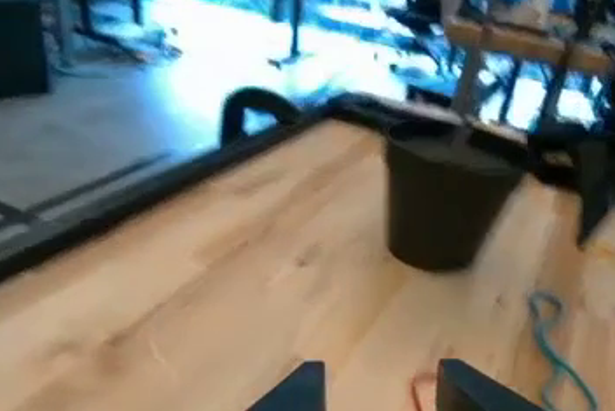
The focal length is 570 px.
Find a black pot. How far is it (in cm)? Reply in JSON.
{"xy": [449, 179], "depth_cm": 40.9}
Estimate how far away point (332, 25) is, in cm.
463.0
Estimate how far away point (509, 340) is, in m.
0.406
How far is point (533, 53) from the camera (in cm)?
188.5
